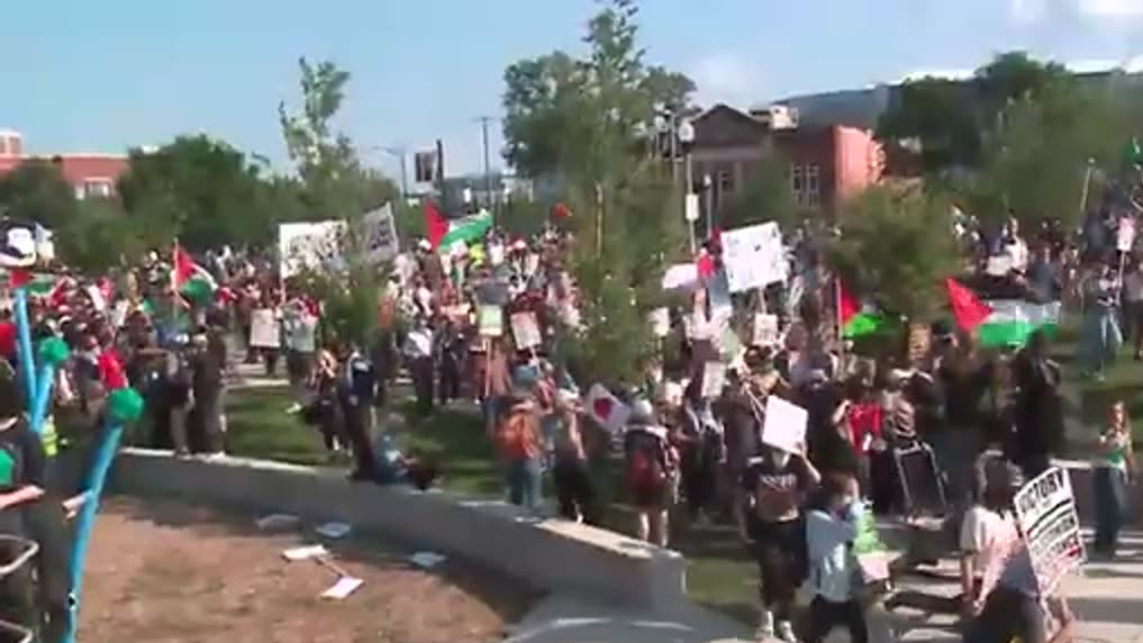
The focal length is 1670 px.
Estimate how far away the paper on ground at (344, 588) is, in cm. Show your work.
Edge pixels: (319, 596), (363, 579)
Real size ≈ 38.7 cm
Size in the image = √((363 − 319)² + (596 − 579)²) = 47 px
Distance = focal length × real size / size in the image = 1670 × 38.7 / 47 = 1375.1 cm
